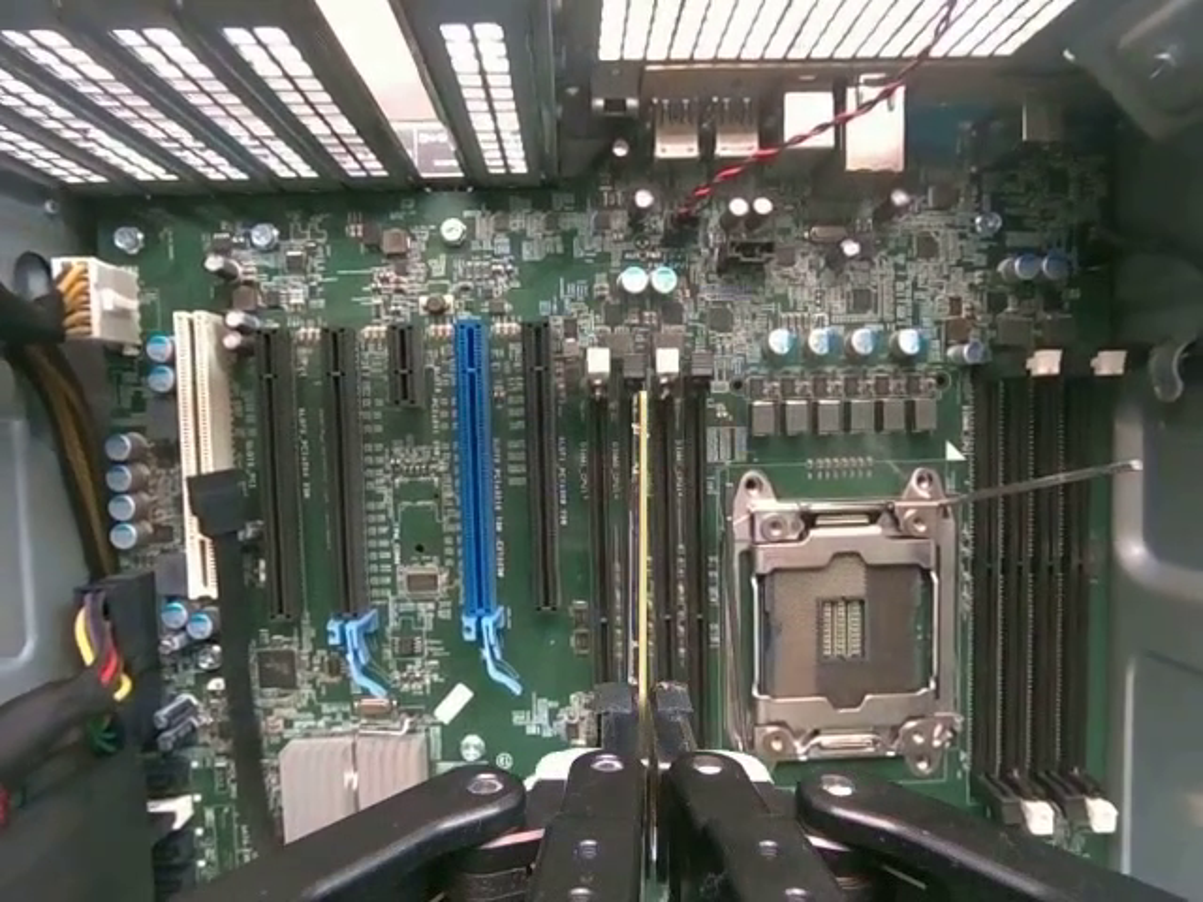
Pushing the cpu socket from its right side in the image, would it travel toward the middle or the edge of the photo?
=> the middle
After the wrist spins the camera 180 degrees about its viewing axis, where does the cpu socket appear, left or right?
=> left
